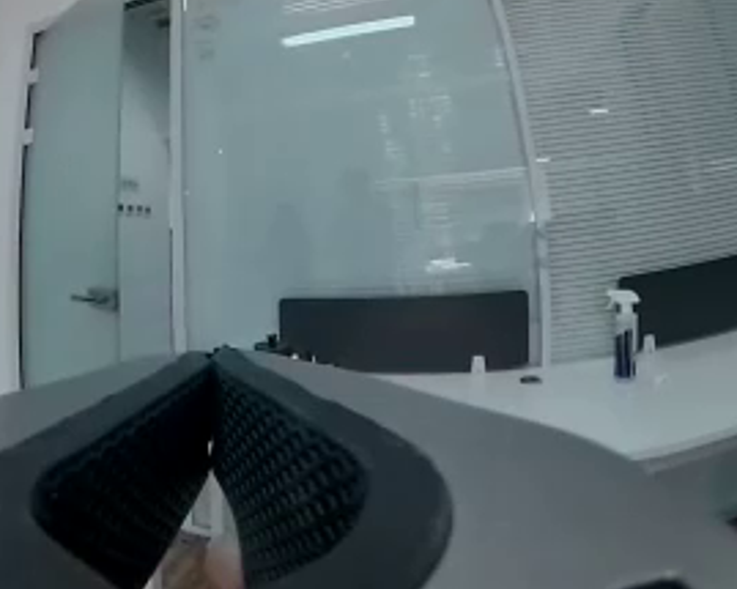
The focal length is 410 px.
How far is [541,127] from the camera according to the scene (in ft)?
4.496

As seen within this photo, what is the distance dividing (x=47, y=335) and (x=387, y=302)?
1.452 metres

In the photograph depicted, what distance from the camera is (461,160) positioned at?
4.572 ft

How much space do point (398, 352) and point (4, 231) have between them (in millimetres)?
1897

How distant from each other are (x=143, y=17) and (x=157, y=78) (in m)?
0.345

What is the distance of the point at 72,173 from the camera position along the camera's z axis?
4.262ft

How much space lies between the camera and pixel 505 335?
1438 millimetres

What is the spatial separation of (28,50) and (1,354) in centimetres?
164.2

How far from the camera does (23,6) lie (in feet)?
4.312

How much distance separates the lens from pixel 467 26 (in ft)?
4.302

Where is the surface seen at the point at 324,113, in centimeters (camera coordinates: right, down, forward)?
(-13.1, -63.0, 138.4)

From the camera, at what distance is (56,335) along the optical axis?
1483 mm

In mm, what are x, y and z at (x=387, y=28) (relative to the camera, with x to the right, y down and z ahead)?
(124, -925, 1321)

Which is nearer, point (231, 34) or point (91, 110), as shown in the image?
point (91, 110)

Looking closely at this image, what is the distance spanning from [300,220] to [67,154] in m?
1.012

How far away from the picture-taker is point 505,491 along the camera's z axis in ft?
0.245

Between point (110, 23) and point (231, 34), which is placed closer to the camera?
point (110, 23)

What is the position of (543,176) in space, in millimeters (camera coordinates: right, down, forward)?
(599, -355, 1397)

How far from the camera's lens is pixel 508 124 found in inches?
53.85

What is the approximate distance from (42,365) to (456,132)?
2014mm

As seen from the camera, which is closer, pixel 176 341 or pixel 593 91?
pixel 593 91
